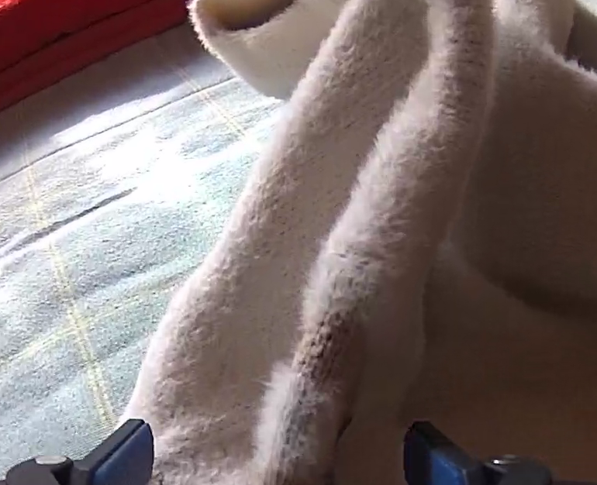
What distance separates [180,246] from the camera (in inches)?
13.12

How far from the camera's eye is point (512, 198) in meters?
0.206

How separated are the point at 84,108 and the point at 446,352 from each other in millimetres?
409

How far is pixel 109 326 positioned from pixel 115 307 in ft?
0.045

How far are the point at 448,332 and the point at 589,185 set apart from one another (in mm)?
77

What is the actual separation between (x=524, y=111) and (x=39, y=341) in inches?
10.56

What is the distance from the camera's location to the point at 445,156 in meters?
0.151

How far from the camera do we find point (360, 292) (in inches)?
5.53

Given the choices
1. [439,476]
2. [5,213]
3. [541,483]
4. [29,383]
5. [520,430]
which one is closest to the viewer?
[541,483]

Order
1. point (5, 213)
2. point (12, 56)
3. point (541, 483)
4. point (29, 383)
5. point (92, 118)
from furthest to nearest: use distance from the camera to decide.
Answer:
point (12, 56) → point (92, 118) → point (5, 213) → point (29, 383) → point (541, 483)

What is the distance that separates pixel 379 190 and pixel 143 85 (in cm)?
40.2

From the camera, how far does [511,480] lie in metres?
0.092

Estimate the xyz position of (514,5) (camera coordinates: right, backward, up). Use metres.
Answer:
(0.090, -0.215, 0.100)

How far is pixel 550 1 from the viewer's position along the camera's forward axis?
23.1 centimetres

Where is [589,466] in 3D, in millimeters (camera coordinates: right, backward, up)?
(110, -185, -81)

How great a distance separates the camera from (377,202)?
0.152 meters

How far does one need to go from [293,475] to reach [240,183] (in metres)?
0.261

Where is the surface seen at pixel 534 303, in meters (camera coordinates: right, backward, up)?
(0.091, -0.209, -0.022)

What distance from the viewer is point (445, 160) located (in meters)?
0.151

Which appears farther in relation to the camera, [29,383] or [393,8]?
[29,383]

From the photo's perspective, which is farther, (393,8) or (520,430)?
(520,430)

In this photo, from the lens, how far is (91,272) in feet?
1.084
